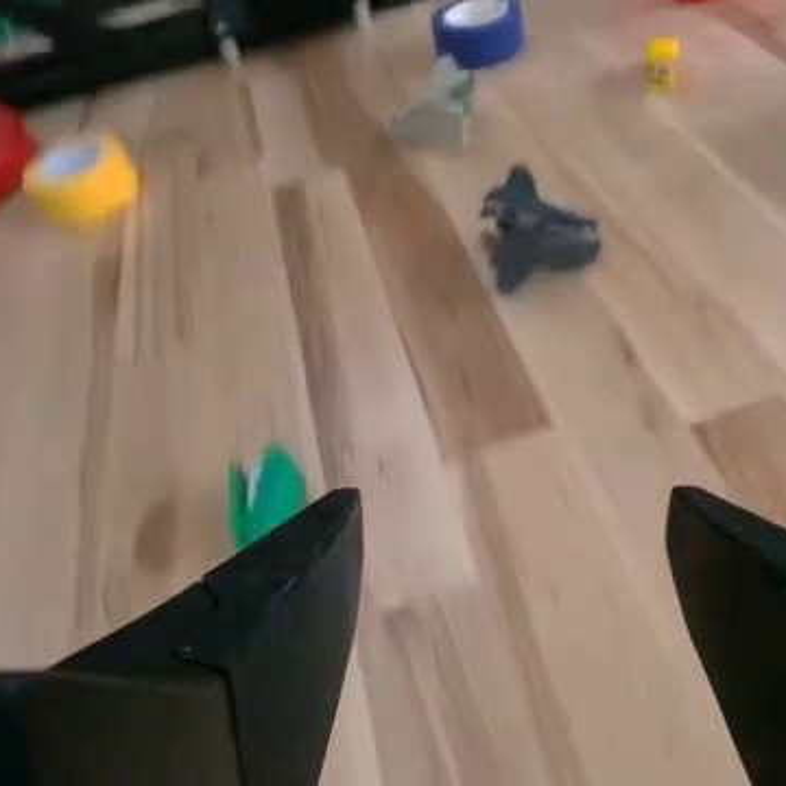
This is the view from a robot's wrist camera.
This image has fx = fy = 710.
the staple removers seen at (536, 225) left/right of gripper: right
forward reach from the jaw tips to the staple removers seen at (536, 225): 0.234 m
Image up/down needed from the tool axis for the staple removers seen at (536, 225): up
